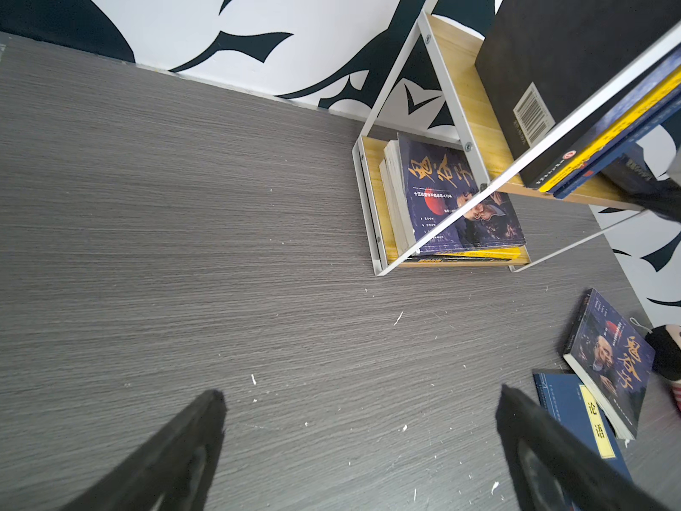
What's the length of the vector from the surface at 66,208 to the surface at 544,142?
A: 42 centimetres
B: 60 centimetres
A

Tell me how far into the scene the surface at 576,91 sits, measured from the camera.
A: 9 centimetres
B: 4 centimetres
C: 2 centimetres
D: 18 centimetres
D

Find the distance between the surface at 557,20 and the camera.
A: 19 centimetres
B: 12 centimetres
A

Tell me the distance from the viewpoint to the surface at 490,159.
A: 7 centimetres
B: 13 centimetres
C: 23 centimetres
C

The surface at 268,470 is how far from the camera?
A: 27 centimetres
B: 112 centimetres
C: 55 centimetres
A

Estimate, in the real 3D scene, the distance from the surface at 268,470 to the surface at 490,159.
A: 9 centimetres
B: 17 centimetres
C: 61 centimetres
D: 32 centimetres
D

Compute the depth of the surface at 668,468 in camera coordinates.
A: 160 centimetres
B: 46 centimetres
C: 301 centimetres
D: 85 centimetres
B

